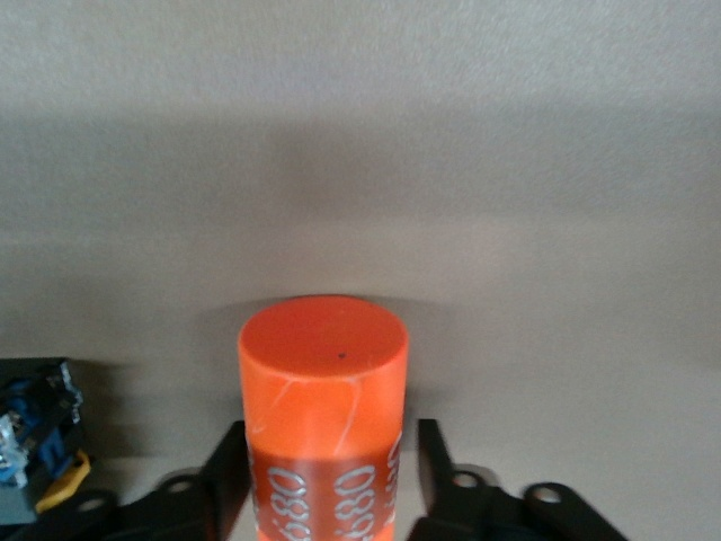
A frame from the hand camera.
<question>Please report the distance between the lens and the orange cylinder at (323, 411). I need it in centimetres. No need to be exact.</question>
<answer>10 cm.</answer>
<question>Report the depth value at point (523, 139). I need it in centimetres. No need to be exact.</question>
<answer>13 cm.</answer>
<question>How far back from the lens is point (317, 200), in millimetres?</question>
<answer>128 mm.</answer>
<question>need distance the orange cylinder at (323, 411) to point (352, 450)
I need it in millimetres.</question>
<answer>13 mm.</answer>
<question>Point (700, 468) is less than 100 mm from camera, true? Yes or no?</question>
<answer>No.</answer>
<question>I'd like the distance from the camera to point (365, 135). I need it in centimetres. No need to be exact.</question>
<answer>12 cm.</answer>
